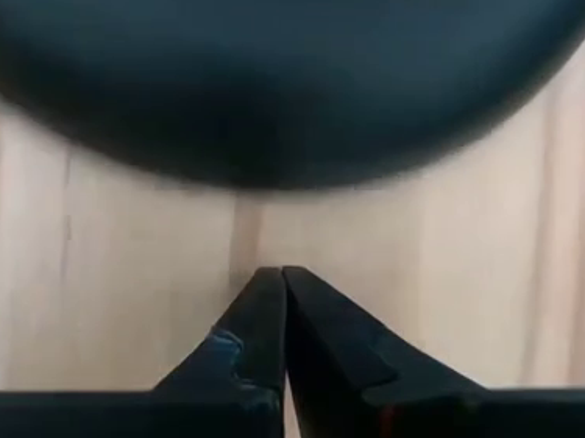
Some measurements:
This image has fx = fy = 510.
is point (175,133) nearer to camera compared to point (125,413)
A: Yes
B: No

B: No

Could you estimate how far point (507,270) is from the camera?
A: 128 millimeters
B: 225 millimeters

A: 128 millimeters

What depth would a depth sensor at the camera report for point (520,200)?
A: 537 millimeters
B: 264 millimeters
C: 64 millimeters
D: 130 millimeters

D: 130 millimeters

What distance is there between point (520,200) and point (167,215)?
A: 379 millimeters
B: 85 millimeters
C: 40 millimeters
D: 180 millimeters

B: 85 millimeters

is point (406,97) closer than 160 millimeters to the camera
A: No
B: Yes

B: Yes

